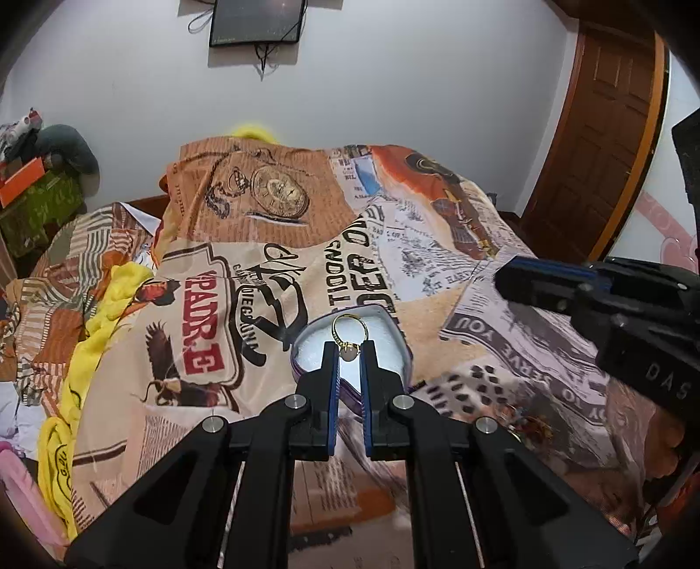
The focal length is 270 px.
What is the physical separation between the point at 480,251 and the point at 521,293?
0.347m

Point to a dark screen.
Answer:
(256, 22)

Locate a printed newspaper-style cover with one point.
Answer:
(245, 280)

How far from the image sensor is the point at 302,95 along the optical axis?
103.9 centimetres

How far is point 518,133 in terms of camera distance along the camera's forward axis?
143.7cm

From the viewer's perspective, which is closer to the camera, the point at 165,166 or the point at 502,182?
the point at 165,166

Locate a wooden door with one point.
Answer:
[603, 131]

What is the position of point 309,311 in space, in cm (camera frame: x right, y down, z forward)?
(-4.3, 3.1, 27.4)

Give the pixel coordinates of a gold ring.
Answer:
(348,328)

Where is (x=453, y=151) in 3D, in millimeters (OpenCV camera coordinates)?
(646, -819, 1465)

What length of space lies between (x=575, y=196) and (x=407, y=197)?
169.6cm

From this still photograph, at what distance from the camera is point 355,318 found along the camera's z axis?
0.246m

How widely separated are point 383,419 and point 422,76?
5.124 ft

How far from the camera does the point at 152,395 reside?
6.82 inches

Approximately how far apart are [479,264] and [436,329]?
0.523 feet

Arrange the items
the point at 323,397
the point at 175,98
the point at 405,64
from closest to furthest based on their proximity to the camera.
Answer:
1. the point at 323,397
2. the point at 175,98
3. the point at 405,64

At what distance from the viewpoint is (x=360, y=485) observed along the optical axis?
15.3 centimetres

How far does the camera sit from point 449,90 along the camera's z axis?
1.161 metres

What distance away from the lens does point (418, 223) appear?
443 mm

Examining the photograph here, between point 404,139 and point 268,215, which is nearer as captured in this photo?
point 268,215

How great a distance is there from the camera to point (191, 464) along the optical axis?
1.95 inches
